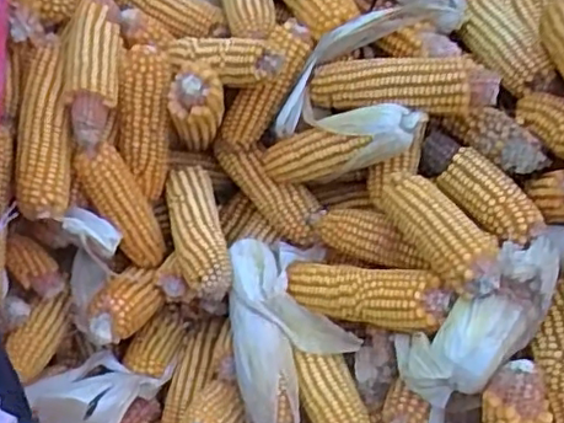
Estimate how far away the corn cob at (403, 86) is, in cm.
61.8
